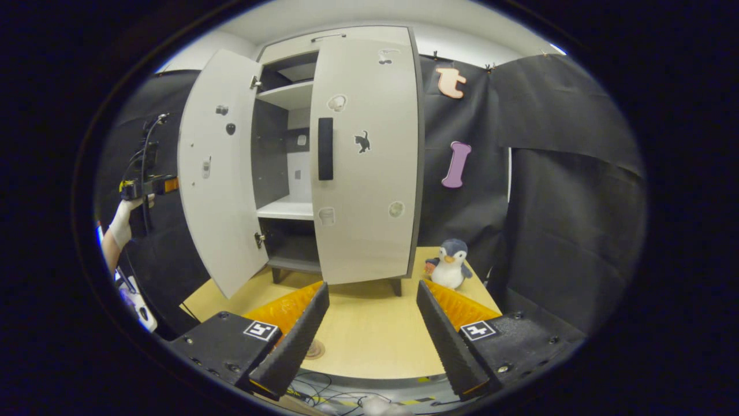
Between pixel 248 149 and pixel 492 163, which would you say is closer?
pixel 248 149

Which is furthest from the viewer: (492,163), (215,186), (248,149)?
(492,163)

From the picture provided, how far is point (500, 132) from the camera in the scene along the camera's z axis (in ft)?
2.440

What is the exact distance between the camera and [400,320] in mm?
484

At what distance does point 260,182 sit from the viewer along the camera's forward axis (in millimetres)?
513

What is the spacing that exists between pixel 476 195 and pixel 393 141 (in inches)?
30.36

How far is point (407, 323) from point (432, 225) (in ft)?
2.169

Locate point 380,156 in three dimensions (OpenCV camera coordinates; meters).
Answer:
(0.024, -0.143, 0.398)

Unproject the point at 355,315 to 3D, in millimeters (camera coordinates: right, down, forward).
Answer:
(-46, 375, 505)

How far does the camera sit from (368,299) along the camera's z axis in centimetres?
59.1

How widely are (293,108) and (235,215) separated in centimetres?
51.5

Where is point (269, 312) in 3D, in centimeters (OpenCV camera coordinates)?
(-6.0, 6.9, 8.3)

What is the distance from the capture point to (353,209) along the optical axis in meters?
0.423

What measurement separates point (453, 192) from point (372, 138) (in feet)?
2.362

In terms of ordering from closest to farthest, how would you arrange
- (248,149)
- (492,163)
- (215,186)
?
(215,186), (248,149), (492,163)

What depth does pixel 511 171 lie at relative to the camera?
79.1 cm

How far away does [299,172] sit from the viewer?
0.692 m

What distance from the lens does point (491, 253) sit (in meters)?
1.019

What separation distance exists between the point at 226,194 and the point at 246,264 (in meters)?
0.241

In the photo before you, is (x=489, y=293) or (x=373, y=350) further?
(x=489, y=293)

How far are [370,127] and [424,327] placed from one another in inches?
25.32

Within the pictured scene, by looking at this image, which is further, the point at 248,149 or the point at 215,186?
the point at 248,149

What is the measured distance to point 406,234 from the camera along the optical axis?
484 mm
